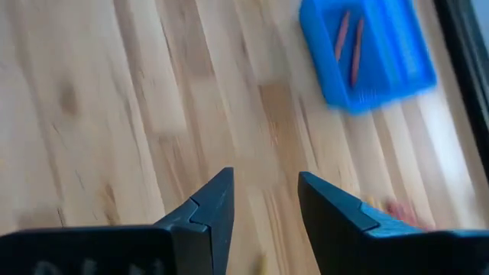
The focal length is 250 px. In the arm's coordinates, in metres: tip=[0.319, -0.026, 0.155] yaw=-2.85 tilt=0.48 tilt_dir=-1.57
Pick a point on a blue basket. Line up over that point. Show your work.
Blue basket: pixel (396, 72)
Spot straight below the gripper: (236, 168)
Gap right in the image ≈ 0.191 m
Gap up in the image ≈ 0.117 m
Image right, in the arm's axes = (cos(yaw), sin(yaw)) = (cos(-2.85), sin(-2.85)) = (-0.958, -0.287)
Image up, in the arm's axes = (-sin(yaw), cos(yaw)) = (0.287, -0.958)
Move = gap right × image right + gap up × image up = 0.191 × (-0.958, -0.287) + 0.117 × (0.287, -0.958) = (-0.149, -0.167) m
New position = tip + move = (0.319, -0.026) + (-0.149, -0.167) = (0.170, -0.193) m
Distance to move = √((-0.149)² + (-0.167)²) = 0.224 m
Lined up already (within 0.02 m)? 0.224 ≥ 0.02, so no
